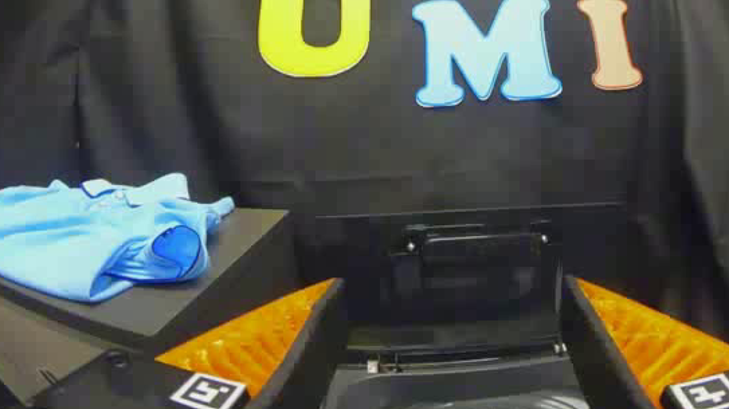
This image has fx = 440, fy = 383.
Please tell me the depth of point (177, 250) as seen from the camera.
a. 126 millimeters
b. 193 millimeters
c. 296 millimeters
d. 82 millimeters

c

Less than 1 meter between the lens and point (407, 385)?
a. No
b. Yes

b

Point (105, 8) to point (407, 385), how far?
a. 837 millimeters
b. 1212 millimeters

b

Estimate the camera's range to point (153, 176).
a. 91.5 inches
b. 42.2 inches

b

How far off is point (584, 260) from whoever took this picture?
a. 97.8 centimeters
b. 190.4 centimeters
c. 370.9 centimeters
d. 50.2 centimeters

d

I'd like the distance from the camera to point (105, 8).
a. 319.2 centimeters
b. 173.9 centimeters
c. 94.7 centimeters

c

